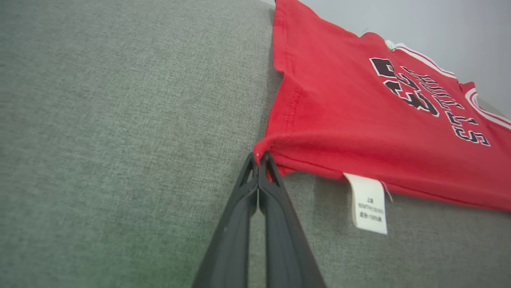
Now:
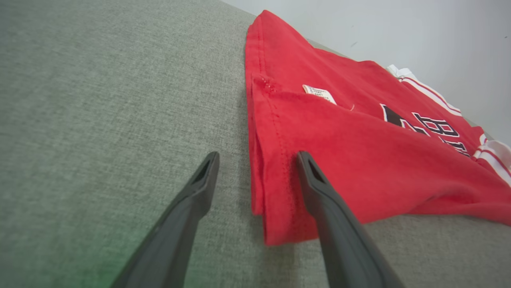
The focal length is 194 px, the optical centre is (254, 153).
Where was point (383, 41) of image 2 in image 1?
[396, 23]
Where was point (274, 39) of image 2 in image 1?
[295, 19]
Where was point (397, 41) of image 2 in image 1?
[410, 22]
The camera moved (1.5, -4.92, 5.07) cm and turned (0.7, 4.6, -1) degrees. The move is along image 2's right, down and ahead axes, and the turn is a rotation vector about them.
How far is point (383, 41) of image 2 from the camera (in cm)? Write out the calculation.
Match in image 1: (396, 23)
Lens distortion: too large to triangulate
Depth by eye ≈ 49.3 cm
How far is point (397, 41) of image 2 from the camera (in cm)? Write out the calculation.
Match in image 1: (410, 22)
Lens distortion: too large to triangulate
Depth by eye ≈ 49.1 cm
